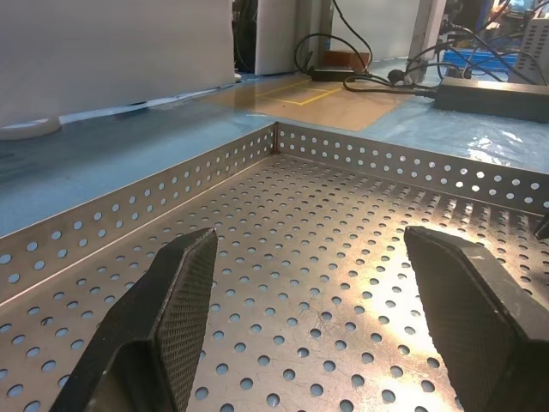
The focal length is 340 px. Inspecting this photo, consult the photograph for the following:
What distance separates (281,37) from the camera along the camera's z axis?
0.904m

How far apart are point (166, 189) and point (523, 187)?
0.322 meters

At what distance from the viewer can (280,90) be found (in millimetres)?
772

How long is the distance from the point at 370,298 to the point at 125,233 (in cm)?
18.8

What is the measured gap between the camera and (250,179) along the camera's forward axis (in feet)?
1.193

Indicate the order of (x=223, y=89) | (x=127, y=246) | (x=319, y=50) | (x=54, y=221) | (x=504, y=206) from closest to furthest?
(x=54, y=221), (x=127, y=246), (x=504, y=206), (x=223, y=89), (x=319, y=50)

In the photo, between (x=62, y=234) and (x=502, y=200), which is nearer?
(x=62, y=234)

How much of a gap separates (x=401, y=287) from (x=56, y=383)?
198 mm

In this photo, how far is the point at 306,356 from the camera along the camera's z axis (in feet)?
0.573

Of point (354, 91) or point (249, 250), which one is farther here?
point (354, 91)

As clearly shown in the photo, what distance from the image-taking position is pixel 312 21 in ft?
3.140

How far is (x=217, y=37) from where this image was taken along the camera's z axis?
2.359ft

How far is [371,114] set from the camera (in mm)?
602

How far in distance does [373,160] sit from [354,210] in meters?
0.092

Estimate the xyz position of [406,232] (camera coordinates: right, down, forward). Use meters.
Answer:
(0.040, 0.008, 0.105)

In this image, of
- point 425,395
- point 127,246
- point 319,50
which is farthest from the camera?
point 319,50

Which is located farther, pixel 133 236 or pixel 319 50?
pixel 319 50

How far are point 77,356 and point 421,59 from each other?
946 millimetres

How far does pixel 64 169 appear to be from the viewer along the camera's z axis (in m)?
0.370

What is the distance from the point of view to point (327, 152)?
397 mm

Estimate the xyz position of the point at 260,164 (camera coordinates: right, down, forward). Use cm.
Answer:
(-1.9, -5.1, 39.9)

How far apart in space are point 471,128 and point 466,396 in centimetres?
57.1

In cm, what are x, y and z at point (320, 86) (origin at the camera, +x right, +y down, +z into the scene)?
(10.8, -29.9, 83.3)
